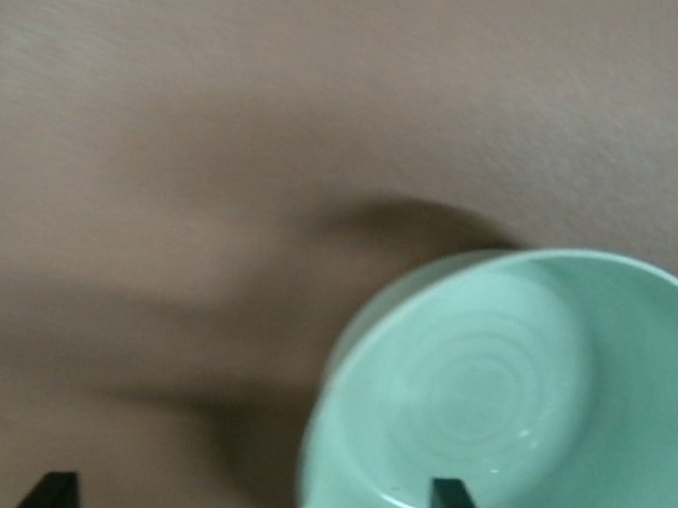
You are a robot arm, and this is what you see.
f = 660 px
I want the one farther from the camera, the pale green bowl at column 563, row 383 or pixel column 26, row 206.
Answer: pale green bowl at column 563, row 383
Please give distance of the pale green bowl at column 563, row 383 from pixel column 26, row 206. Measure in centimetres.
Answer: 17.2
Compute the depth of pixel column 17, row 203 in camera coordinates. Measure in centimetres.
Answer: 17.6
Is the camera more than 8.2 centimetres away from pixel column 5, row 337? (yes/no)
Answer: Yes
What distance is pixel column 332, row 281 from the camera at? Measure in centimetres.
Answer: 19.6
